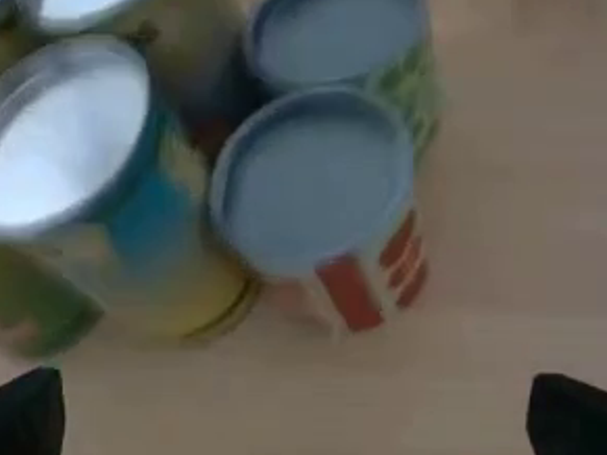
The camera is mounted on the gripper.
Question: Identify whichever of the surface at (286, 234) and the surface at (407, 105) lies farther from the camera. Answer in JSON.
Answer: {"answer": "surface at (407, 105)"}

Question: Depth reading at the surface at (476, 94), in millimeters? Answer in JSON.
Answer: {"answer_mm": 279}

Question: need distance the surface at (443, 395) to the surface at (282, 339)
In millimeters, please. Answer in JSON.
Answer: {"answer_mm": 61}

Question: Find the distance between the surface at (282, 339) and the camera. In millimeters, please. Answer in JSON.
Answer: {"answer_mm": 248}

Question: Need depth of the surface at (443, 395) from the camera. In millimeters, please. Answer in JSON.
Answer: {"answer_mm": 222}

